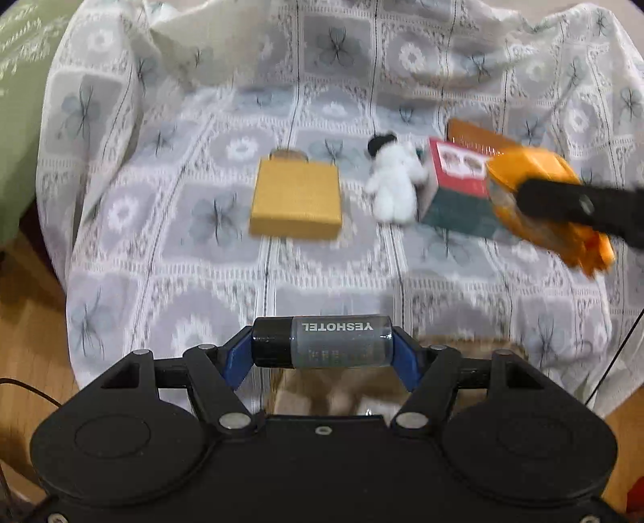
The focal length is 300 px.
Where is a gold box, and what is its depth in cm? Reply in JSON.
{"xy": [296, 198], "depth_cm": 28.5}
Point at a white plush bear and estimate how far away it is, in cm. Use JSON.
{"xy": [397, 169], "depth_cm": 32.7}
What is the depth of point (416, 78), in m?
0.410
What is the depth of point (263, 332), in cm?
13.3
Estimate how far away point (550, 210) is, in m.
0.103
